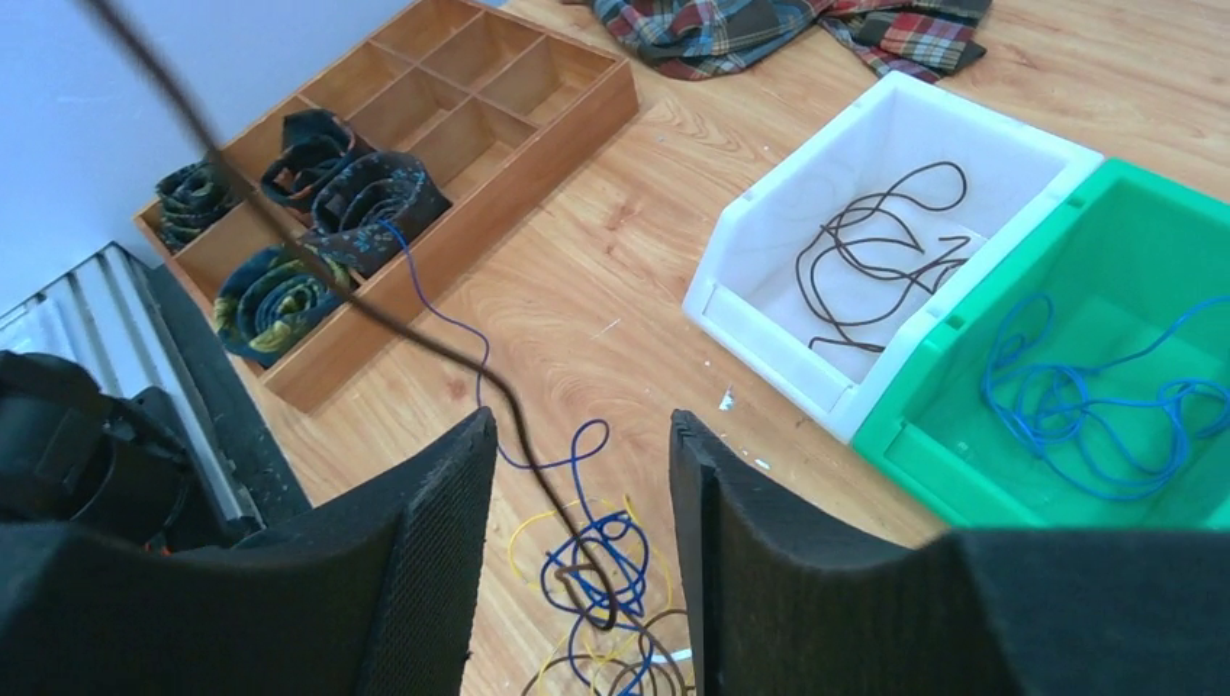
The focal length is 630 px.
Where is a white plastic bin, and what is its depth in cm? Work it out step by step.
Location: (907, 126)
Opposite edges: (750, 366), (983, 107)
Size in the image = √((983 - 750)² + (366 - 107)²) = 348 px
Real size ≈ 18.7 cm
Depth = focal length × real size / size in the image = 630 × 18.7 / 348 = 33.9 cm
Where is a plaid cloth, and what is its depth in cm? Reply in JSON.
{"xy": [698, 39], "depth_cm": 51.4}
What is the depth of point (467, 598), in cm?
11.7
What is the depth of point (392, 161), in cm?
44.0
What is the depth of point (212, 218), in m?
0.482
